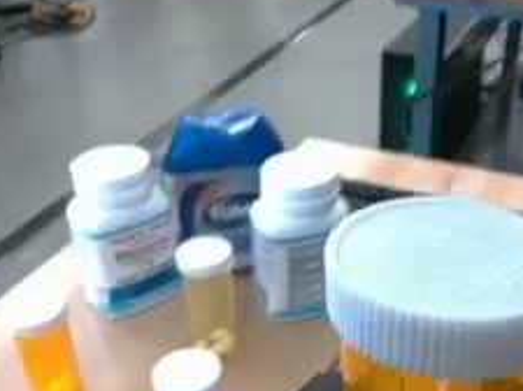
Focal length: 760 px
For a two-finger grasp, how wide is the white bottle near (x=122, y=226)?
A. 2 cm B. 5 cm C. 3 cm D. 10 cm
B.
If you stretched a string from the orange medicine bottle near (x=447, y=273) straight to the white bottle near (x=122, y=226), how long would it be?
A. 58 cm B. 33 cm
B.
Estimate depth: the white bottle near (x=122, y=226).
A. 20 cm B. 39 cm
B.
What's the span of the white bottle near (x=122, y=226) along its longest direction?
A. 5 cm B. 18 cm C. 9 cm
C.
